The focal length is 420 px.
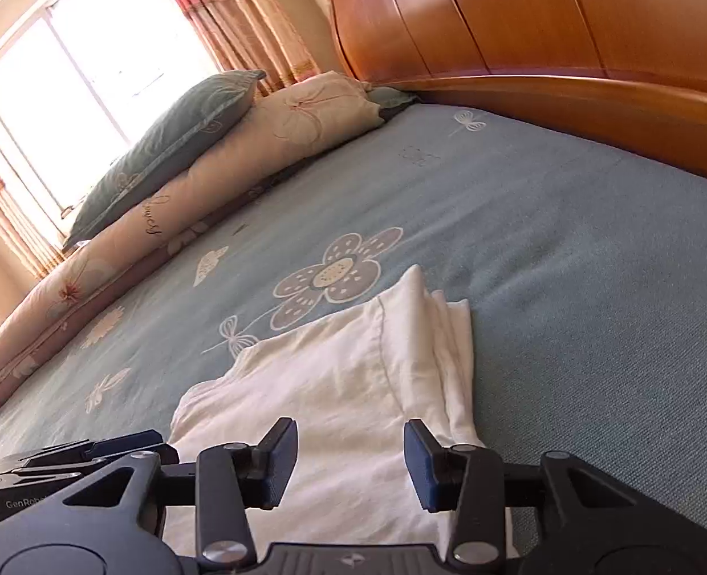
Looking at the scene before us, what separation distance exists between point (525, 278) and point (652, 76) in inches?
8.41

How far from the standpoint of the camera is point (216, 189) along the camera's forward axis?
0.946 meters

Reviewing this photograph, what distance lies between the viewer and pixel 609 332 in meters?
0.194

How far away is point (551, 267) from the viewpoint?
0.260 metres

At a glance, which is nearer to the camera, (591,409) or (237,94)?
(591,409)

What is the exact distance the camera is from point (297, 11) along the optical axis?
2.068m

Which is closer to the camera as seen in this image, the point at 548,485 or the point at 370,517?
the point at 548,485

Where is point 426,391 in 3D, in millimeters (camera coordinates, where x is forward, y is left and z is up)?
(196, -35, -49)

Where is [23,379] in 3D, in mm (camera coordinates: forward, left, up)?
(1074, 1098, -272)

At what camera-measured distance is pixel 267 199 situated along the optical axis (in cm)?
89.8

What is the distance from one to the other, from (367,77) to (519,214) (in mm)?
1178

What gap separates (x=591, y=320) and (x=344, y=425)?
146 millimetres

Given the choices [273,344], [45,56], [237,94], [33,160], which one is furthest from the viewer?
[33,160]

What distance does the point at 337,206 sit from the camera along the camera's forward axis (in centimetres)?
59.8

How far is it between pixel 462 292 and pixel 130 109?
276.1cm

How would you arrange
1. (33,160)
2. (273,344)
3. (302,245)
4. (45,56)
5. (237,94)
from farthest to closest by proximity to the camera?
(33,160)
(45,56)
(237,94)
(302,245)
(273,344)

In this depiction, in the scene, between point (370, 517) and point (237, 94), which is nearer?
point (370, 517)

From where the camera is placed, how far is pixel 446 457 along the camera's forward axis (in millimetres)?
92

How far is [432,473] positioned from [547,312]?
173mm

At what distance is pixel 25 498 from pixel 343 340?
0.213m

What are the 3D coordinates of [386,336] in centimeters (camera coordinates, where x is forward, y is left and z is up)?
(25.0, -2.0, -2.9)

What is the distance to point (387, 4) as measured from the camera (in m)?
0.768

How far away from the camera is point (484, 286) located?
28.3 cm
